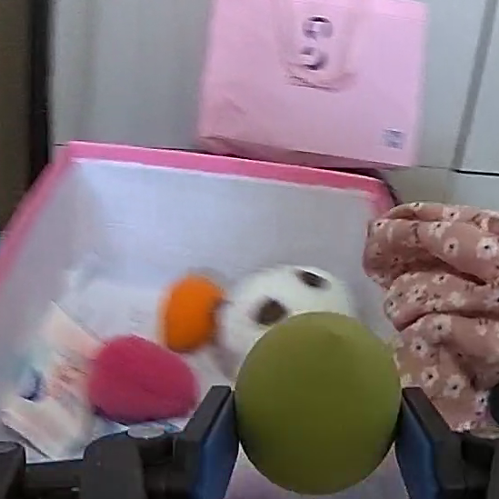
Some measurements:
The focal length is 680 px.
Is the red pompom supposed to come closer to the camera or go farther from the camera to get to the green sponge ball?

closer

relative to the green sponge ball, is the red pompom left or right in the picture?

left

Is the measured width of the green sponge ball above 6 cm? Write 1 for yes and 0 for no.

0

